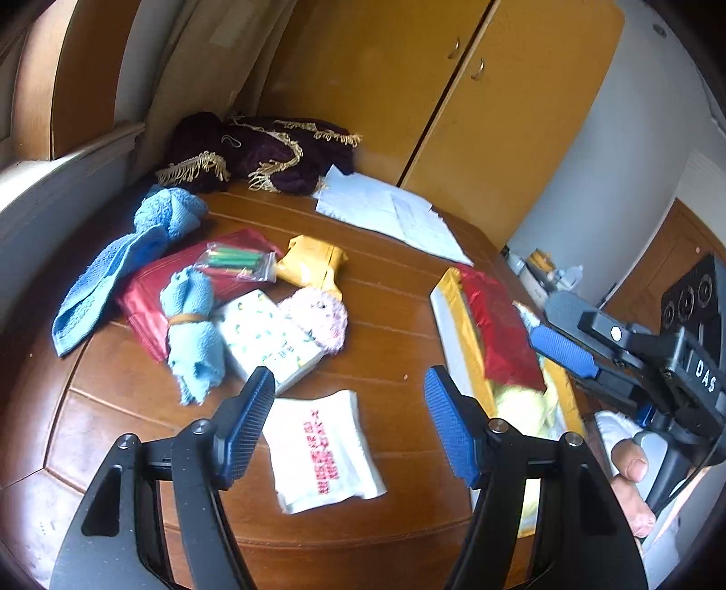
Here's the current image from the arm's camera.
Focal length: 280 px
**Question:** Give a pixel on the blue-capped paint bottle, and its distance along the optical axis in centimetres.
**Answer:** blue-capped paint bottle not found

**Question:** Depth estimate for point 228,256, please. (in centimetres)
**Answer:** roughly 21.9 cm

